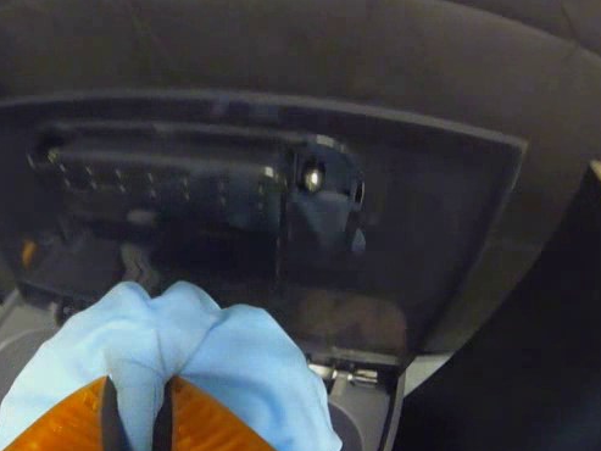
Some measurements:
The distance from the camera to the raised lid at (229,190) is 18.6 cm.
The camera is separated from the pale blue cloth at (155,343) by 13.6 cm.
The real-world distance between the spot at pixel (200,81) and the raised lid at (229,190) is approximately 34.9 cm.
The spot at pixel (200,81) appears at a camera distance of 46.6 cm.
The spot at pixel (304,127) has a depth from the camera of 17.1 cm.
